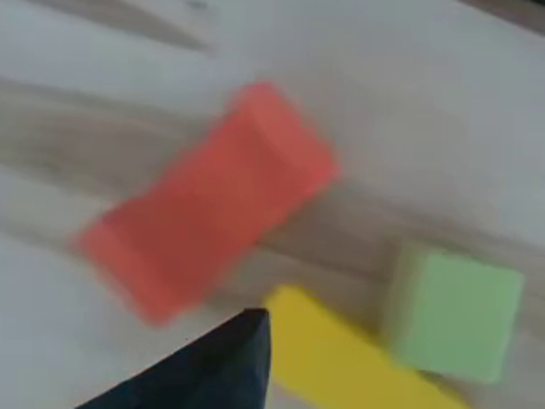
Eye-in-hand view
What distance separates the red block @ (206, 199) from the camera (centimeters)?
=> Roughly 14.6 centimetres
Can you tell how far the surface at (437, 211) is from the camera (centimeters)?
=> Roughly 16.4 centimetres
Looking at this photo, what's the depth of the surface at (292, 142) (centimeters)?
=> Roughly 14.1 centimetres
